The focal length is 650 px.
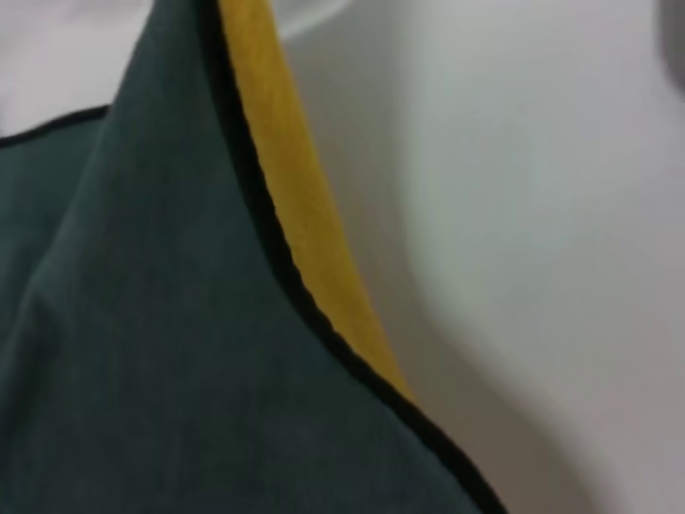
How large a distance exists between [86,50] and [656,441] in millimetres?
337

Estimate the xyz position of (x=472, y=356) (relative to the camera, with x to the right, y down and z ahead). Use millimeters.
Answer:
(44, 35, 233)

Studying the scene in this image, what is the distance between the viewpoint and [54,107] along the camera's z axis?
35.6 centimetres

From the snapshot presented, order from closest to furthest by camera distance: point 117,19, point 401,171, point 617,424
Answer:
point 617,424, point 401,171, point 117,19

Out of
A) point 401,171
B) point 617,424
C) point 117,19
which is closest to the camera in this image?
point 617,424

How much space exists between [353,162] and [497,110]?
6.2 centimetres

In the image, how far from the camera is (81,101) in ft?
1.149

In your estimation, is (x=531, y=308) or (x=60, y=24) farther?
(x=60, y=24)

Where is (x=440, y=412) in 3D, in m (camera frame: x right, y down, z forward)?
(0.032, 0.055, 0.230)

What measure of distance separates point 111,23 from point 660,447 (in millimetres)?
337

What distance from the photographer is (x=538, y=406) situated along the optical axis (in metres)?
0.220

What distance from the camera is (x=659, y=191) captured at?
230mm

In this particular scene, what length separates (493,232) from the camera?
0.805 ft

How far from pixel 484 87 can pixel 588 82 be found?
0.131 feet

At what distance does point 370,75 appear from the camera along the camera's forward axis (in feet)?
0.947

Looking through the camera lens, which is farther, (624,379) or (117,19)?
(117,19)

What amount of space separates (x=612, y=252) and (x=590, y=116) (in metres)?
0.055

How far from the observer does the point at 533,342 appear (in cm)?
22.7

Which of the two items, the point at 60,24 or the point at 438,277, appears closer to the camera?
the point at 438,277

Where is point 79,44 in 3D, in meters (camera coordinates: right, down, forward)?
(-0.151, -0.120, 0.366)

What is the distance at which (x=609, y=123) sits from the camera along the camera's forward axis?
0.244 metres

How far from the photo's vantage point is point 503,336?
0.231 meters

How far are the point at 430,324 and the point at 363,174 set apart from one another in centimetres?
7.3
